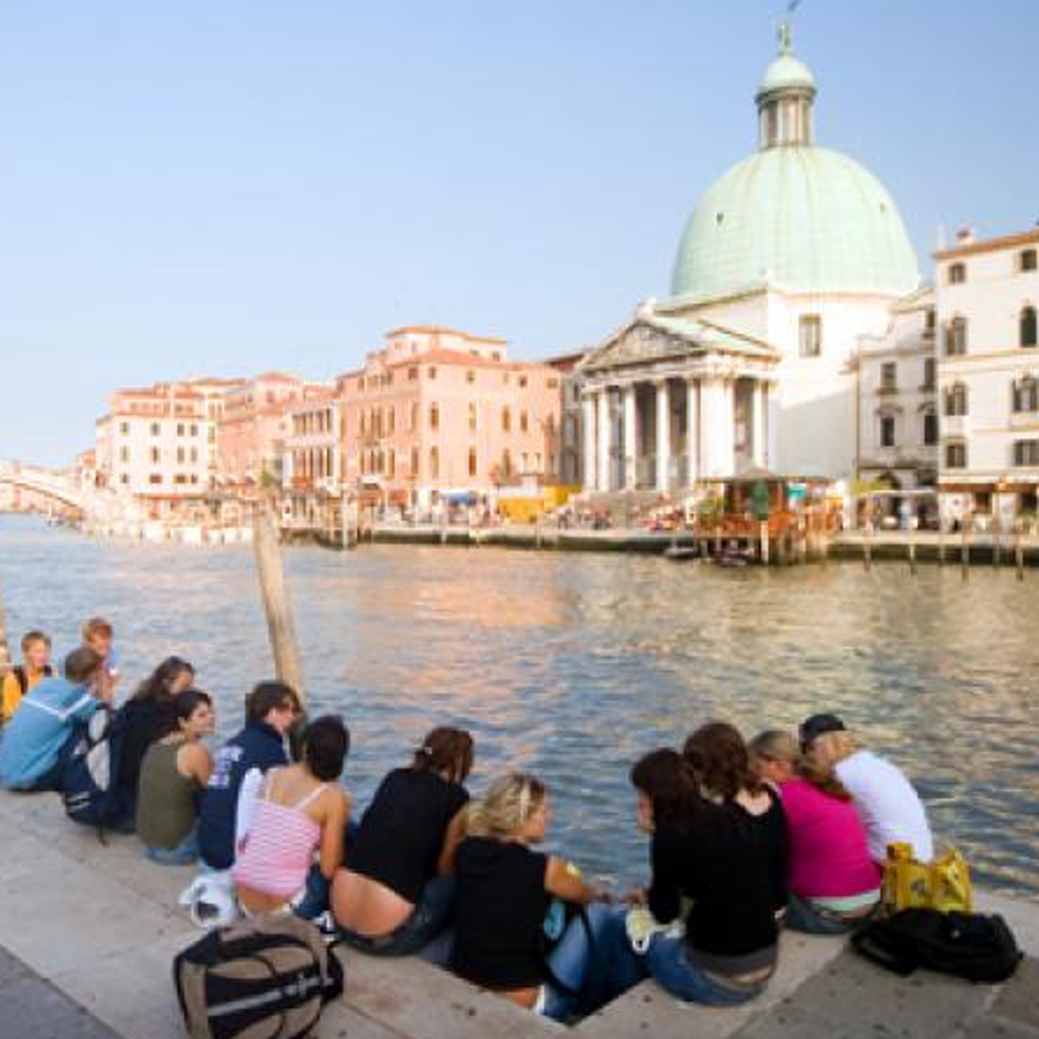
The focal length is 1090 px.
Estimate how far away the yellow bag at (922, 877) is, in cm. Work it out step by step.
Edge pixels: (881, 885), (973, 885)
Real span: about 37.3 cm
Apparent span = 973 - 881 = 92 px
Depth = focal length * real span / apparent span = 1090 * 37.3 / 92 = 441.9 cm
